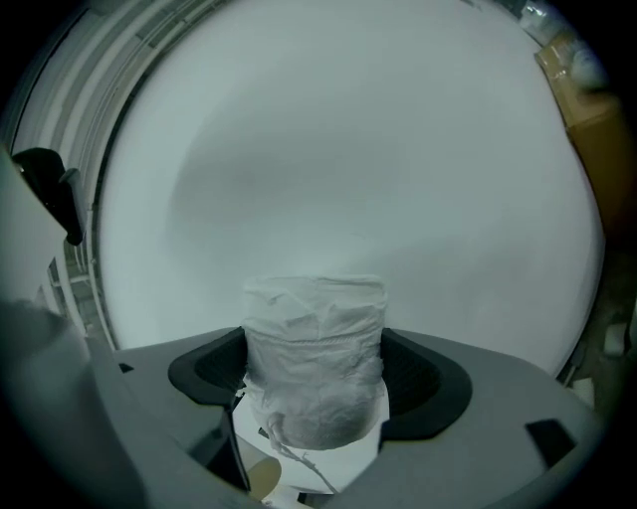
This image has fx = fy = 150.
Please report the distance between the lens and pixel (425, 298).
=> It's about 13.9 cm away.
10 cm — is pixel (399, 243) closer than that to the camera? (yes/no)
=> No
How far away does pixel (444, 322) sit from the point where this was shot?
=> Looks like 13.5 cm.
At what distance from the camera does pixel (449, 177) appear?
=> Estimated at 11.9 cm.
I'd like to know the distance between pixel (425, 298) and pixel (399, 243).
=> Approximately 6.9 cm.
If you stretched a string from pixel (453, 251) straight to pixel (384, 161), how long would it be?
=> About 11.9 cm.
